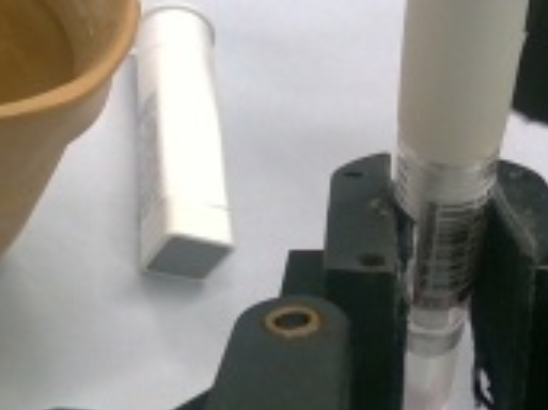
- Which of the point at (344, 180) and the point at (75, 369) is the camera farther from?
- The farther one is the point at (75, 369).
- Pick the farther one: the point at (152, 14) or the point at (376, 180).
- Farther: the point at (152, 14)
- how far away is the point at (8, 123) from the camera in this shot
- Estimated at 3.8 in.
